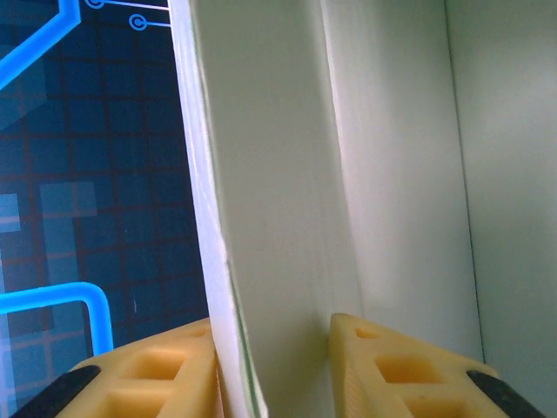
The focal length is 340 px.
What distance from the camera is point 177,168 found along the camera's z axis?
0.361 meters

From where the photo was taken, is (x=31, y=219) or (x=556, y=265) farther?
(x=31, y=219)

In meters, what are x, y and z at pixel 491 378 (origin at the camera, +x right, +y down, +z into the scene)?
(0.038, 0.031, 0.060)

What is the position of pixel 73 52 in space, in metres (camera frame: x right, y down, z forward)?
(-0.201, -0.153, 0.328)

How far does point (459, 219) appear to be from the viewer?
5.95 inches

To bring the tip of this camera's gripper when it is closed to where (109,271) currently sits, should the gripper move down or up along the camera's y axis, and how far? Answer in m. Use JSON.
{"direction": "down", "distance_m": 0.027}

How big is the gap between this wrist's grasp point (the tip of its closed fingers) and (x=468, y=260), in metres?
0.103

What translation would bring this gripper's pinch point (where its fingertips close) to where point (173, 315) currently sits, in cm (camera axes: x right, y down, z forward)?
(-11.1, 7.7, 25.9)

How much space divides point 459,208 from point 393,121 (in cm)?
4.9

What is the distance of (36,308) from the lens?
30.7cm

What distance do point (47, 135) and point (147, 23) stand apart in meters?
0.155

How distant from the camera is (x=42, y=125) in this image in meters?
0.316

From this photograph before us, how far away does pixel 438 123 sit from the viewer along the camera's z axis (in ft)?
0.499

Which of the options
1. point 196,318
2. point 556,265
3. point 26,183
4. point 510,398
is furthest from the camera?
point 196,318

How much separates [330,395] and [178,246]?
11.56 inches

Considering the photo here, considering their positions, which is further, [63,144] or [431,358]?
[63,144]

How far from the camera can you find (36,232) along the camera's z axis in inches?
12.21

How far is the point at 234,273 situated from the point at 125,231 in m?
0.305

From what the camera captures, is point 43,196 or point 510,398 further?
point 43,196

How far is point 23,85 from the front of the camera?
0.312 m

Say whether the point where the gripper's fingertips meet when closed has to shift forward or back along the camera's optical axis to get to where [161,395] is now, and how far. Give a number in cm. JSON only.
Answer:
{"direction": "back", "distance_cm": 3.6}

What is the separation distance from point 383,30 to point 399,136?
48mm

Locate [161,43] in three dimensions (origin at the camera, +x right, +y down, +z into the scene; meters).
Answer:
(-0.125, -0.176, 0.360)

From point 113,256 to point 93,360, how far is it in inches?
11.71

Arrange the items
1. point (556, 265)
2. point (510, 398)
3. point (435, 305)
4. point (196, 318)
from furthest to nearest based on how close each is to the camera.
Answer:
point (196, 318), point (435, 305), point (556, 265), point (510, 398)

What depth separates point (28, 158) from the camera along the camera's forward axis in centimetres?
31.1

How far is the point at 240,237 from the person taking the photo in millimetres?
72
